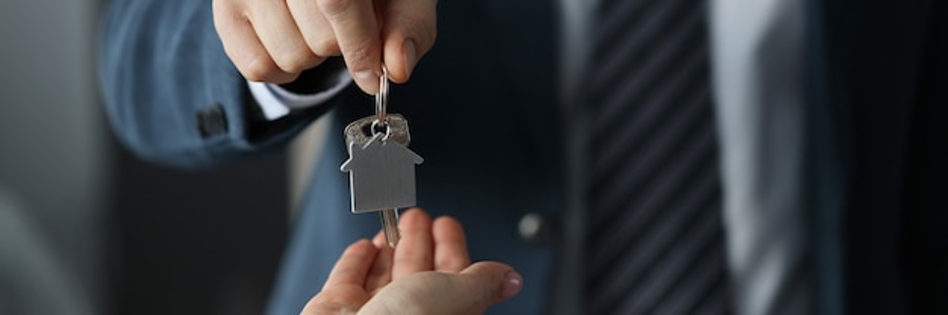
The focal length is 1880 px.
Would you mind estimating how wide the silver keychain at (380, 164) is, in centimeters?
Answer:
3.6 centimeters
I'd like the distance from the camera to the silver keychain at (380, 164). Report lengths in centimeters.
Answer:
81.9 centimeters
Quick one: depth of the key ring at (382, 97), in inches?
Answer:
32.6 inches
